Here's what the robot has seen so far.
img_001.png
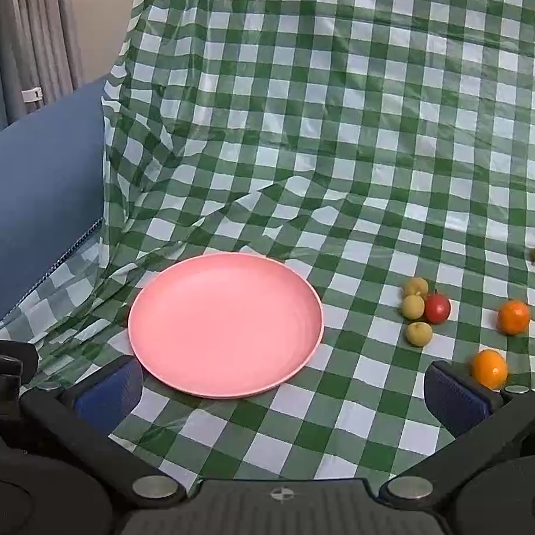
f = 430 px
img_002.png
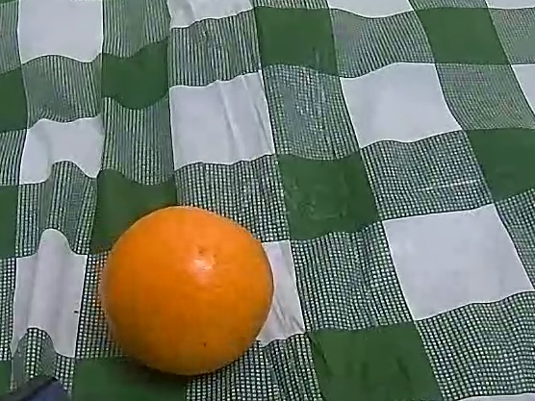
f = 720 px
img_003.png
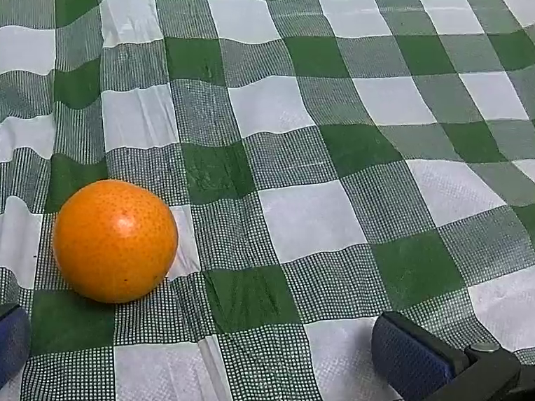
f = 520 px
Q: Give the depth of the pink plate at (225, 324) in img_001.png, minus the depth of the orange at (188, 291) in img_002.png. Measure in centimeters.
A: 30.0 cm
